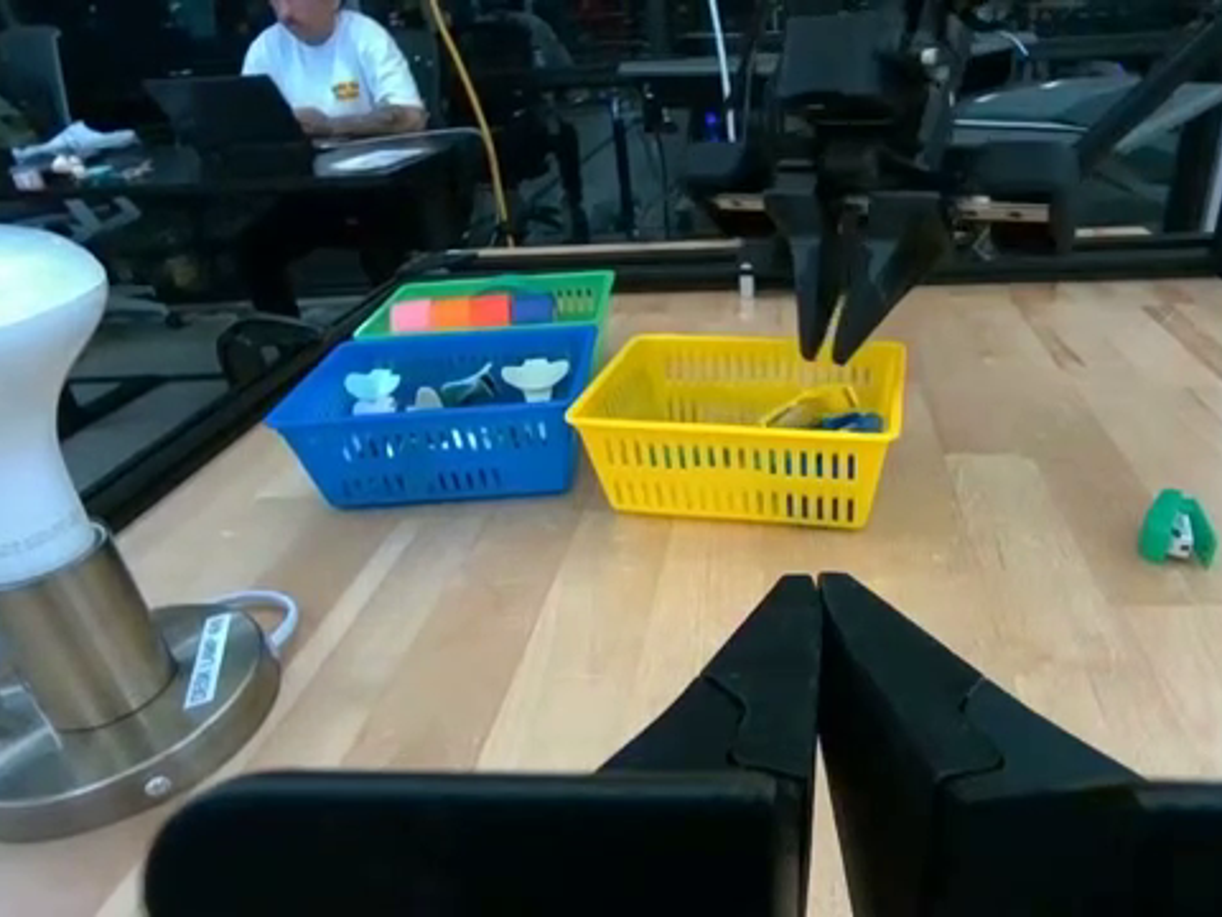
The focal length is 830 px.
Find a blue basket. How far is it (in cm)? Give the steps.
Position in the image: (497, 449)
Edges: (276, 430), (566, 408)
Size in the image = sqrt((566 - 276)^2 + (430 - 408)^2) = 291 px
Physical size: about 13.9 cm
Depth = focal length * physical size / size in the image = 830 * 13.9 / 291 = 39.6 cm
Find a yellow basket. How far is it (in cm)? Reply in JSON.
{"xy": [678, 398], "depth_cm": 48.1}
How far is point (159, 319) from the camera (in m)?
3.743
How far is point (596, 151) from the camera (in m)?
2.948
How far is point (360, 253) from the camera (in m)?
2.280
